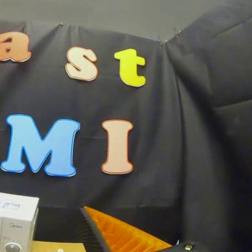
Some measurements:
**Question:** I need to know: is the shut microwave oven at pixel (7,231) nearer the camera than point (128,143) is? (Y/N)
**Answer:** Y.

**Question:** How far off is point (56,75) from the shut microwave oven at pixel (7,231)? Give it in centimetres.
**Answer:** Looks like 85.8 cm.

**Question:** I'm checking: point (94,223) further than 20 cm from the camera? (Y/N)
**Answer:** N.

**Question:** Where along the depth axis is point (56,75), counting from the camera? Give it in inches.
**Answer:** Point (56,75) sits about 39.0 in away.

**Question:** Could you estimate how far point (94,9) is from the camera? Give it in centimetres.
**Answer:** Close to 224.6 cm.

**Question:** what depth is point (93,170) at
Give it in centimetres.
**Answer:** About 93.9 cm.

